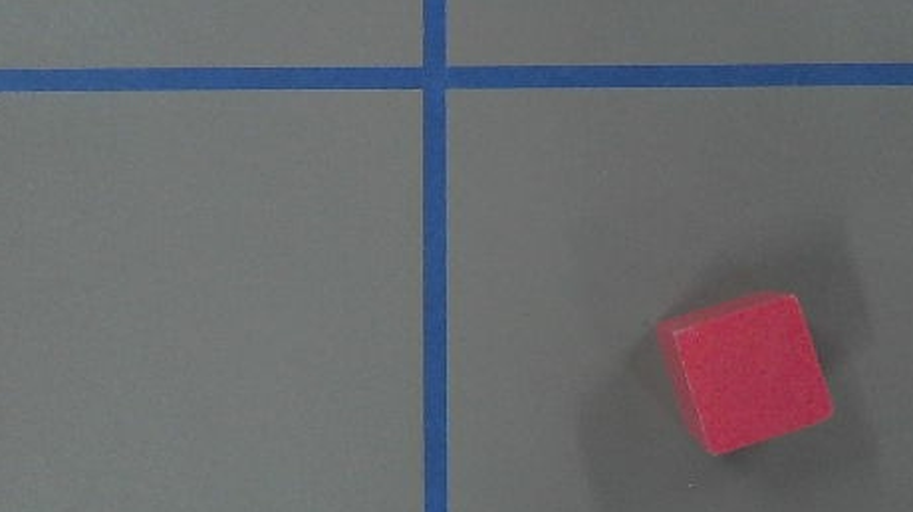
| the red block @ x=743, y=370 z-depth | 35.2 cm. |
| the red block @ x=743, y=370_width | 5.5 cm. |
